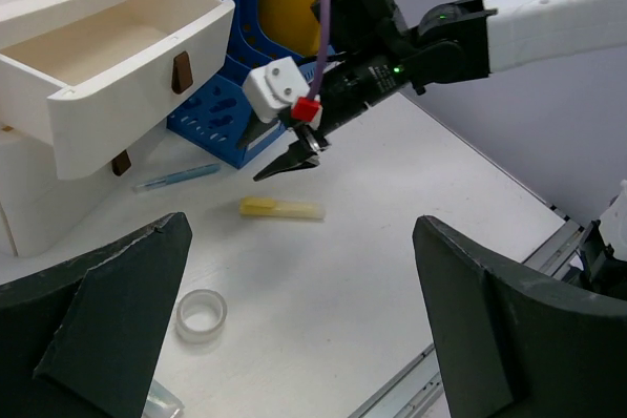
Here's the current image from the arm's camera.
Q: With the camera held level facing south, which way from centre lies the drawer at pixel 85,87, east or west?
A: East
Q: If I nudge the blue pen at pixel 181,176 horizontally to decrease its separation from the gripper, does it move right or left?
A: Right
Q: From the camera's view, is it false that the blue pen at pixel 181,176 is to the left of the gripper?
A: No
